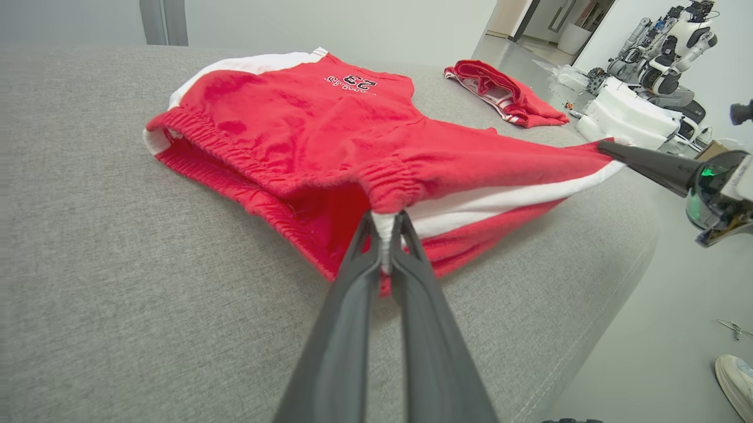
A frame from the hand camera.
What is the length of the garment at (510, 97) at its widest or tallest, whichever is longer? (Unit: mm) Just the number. 184
